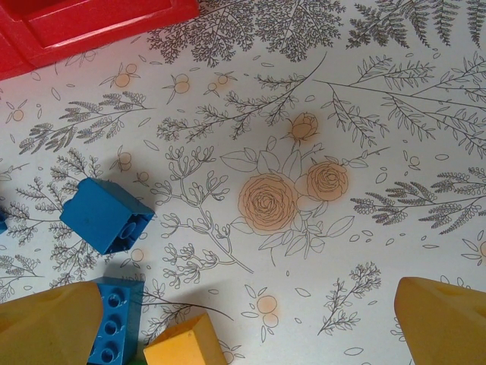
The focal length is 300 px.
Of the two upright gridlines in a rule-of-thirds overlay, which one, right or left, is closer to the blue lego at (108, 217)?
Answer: left
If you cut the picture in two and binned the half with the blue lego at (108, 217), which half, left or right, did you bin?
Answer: left
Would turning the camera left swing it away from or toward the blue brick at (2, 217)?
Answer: toward
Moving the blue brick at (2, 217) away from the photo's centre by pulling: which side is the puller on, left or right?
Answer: left
